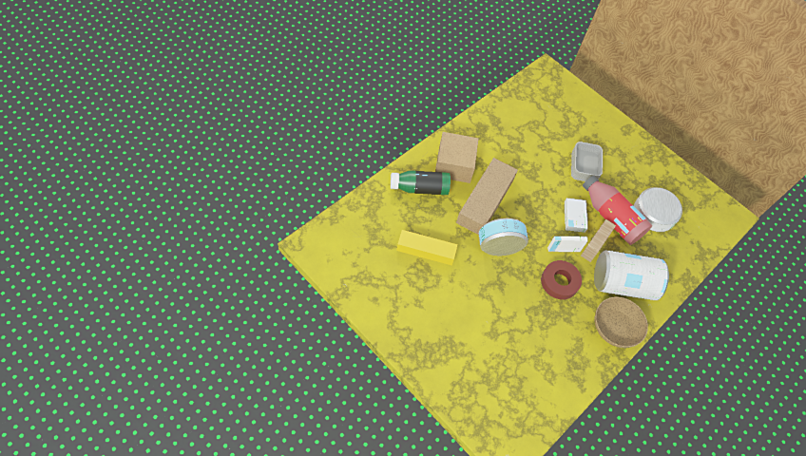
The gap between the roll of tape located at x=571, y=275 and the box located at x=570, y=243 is 0.028 m.
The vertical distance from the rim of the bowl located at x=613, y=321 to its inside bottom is 0.025 m.
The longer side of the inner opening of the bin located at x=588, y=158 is 0.074 m.
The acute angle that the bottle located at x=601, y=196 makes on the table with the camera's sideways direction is 54 deg.
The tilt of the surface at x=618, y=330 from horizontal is 0 deg.
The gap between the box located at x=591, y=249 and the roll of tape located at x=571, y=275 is 0.038 m.
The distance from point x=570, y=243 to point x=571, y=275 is 0.061 m.
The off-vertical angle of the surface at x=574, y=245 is 1 deg.
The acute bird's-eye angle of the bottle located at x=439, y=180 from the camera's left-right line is 0 deg.
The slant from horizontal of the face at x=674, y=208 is 0 deg.
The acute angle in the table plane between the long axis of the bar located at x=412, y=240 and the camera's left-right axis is 14 deg.
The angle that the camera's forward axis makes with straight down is 30 deg.
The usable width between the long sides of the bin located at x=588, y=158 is 0.052 m.
